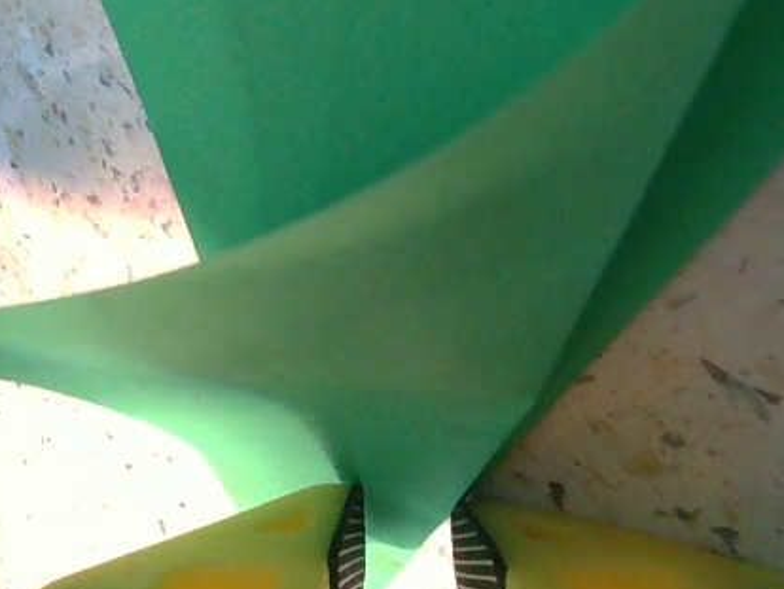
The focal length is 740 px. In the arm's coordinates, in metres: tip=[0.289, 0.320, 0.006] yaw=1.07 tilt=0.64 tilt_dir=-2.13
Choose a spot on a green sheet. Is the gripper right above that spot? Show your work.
Green sheet: pixel (470, 44)
Spot straight below the gripper: (419, 520)
Error right in the picture ≈ 0.005 m
Error up in the picture ≈ 0.059 m
Picture right, in the arm's axes = (cos(yaw), sin(yaw)) = (cos(1.07), sin(1.07)) = (0.480, 0.877)
Picture up, in the arm's axes = (-sin(yaw), cos(yaw)) = (-0.877, 0.480)
Move = error right × picture right + error up × picture up = 0.005 × (0.480, 0.877) + 0.059 × (-0.877, 0.480) = (-0.049, 0.033) m
Target = tip + move = (0.289, 0.320) + (-0.049, 0.033) = (0.240, 0.353) m
Length of the move = √((-0.049)² + 0.033²) = 0.059 m
Lined up (within 0.02 m)? 0.059 ≥ 0.02, so no
